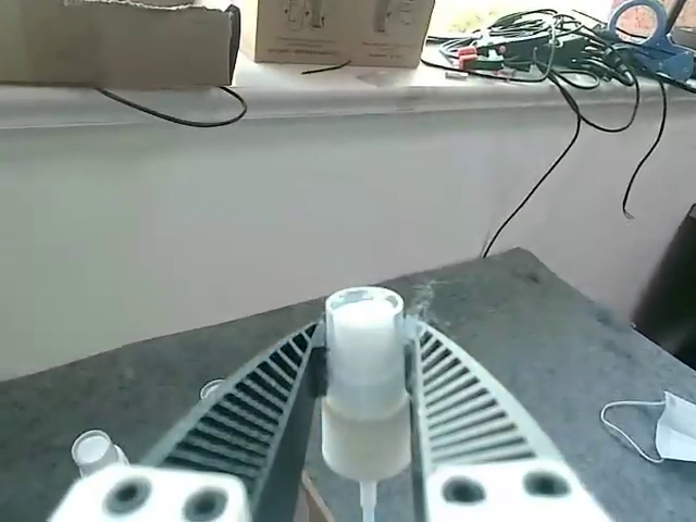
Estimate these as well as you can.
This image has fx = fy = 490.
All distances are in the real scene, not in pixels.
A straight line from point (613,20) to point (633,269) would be 59 cm long.
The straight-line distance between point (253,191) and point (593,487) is 42 cm.
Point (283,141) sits 47 cm from the camera.
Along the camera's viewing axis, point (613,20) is 76 cm out.
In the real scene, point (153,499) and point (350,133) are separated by 46 cm, point to point.
